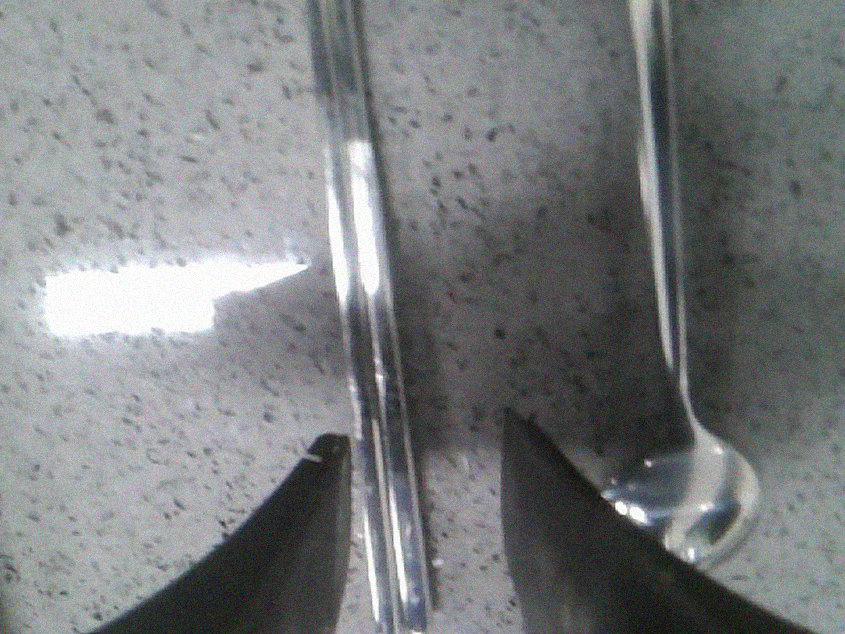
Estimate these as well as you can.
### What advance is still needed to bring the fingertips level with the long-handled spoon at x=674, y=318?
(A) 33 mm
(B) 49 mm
A

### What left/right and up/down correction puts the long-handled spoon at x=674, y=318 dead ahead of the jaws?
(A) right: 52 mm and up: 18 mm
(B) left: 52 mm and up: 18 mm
A

